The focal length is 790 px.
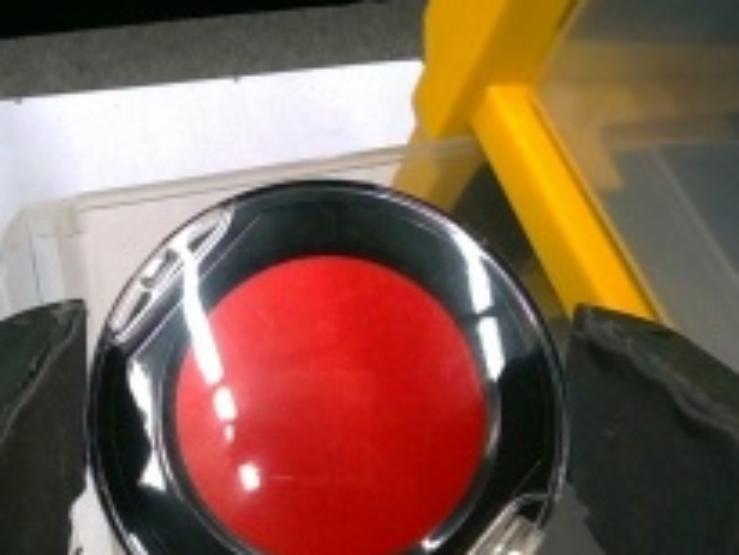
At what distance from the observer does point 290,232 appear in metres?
0.09

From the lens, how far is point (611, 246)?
0.16 meters

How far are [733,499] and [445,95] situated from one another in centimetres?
12.1

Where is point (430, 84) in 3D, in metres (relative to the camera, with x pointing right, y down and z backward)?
(0.013, -0.044, -0.182)

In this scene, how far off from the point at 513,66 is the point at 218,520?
121 millimetres

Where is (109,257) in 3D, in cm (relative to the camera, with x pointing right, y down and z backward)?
(-5.7, -0.4, -16.5)

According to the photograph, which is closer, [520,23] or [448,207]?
[520,23]

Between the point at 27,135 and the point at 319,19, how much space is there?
73.9 cm

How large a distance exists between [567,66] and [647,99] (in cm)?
2.0

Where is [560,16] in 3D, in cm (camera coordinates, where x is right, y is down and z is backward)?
(3.6, -5.1, -16.1)

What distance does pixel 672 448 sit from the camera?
3.09 inches

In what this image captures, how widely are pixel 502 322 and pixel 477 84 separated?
9.3cm

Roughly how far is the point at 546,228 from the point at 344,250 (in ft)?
0.27

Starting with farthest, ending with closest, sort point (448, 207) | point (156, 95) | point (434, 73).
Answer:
point (156, 95), point (448, 207), point (434, 73)

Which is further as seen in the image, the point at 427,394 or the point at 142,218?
the point at 142,218

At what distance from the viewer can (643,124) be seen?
151mm

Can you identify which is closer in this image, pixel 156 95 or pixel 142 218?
pixel 142 218

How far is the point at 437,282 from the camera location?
0.09m

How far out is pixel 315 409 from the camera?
84 mm

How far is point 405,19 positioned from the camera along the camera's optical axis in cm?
111.1

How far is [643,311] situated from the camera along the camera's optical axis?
15.1 centimetres

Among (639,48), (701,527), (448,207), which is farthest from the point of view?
(448,207)

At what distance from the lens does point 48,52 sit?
36.97 inches
